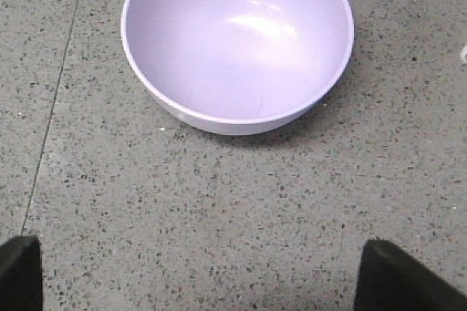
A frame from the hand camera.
<question>which direction should the robot hand go, and how much, to face the round lavender plastic bowl straight on
(Unit: cm)</question>
<answer>right by 2.5, up by 1.1</answer>
<question>If the hand keeps moving straight where it points, how far until the fingertips are level with the round lavender plastic bowl (cm)? Leave out the unit.</question>
<answer>26.5</answer>
